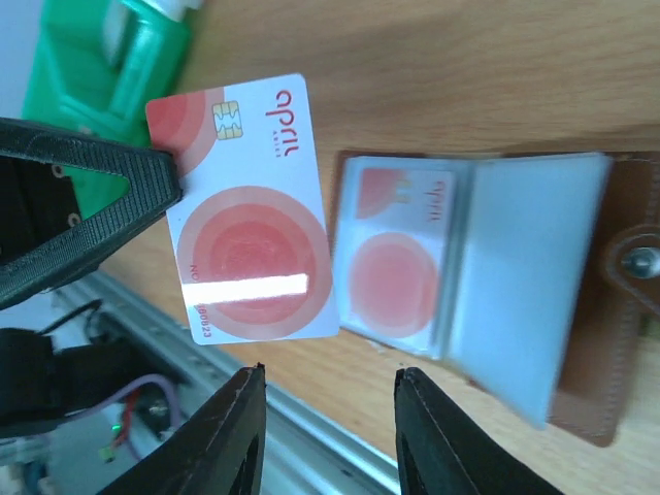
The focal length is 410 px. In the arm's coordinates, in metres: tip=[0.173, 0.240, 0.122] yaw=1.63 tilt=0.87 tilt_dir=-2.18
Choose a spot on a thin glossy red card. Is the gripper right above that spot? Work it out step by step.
Thin glossy red card: pixel (253, 206)
Spot straight below the gripper: (489, 335)
Error right in the image ~ -0.040 m
Error up in the image ~ 0.047 m
Image right, in the arm's axes = (cos(yaw), sin(yaw)) = (cos(1.63), sin(1.63)) = (-0.059, 0.998)
Image up, in the arm's axes = (-sin(yaw), cos(yaw)) = (-0.998, -0.059)
Move = error right * image right + error up * image up = -0.040 * (-0.059, 0.998) + 0.047 * (-0.998, -0.059) = (-0.045, -0.043) m
Goal = tip + move = (0.173, 0.240) + (-0.045, -0.043) = (0.128, 0.197) m
Length of the move = sqrt((-0.045)**2 + (-0.043)**2) = 0.062 m
Lined up (within 0.02 m)? 0.062 >= 0.02, so no
